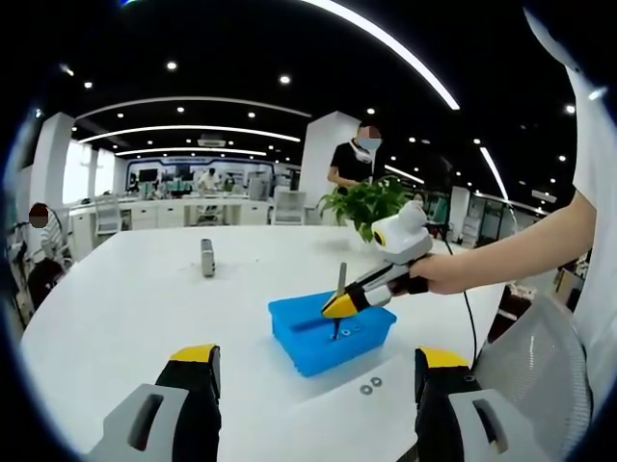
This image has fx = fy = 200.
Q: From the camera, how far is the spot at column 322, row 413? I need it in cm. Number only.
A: 17.1
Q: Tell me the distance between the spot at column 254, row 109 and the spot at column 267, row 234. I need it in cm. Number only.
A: 361.1
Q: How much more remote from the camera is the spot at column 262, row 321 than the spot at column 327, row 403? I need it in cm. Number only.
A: 13.9
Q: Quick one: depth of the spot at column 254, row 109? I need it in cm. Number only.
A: 311.4
